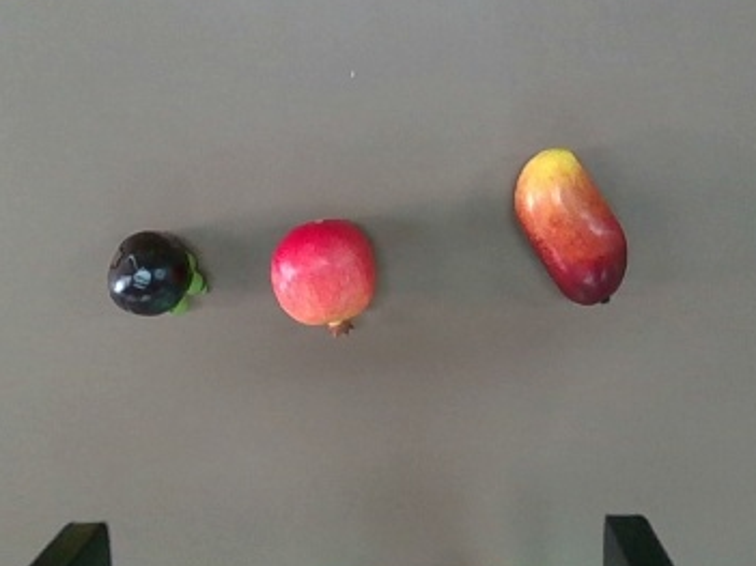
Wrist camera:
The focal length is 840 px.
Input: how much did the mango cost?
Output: i can't tell what it cost from a photo.
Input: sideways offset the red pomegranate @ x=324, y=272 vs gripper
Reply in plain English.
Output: 2.2in left.
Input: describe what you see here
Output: three pieces of produce are spread out on a plain grey surface: a small dark eggplant on the left, a red pomegranate in the middle and a yellow and red mango on the right. two dark gripper tips poke in at the bottom corners.
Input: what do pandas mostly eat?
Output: pandas mostly eat bamboo.
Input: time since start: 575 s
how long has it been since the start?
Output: 575 seconds
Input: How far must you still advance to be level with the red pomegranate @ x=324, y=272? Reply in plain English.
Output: 16.7in along the approach axis.
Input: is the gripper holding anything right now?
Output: no, it isn't holding or touching anything.
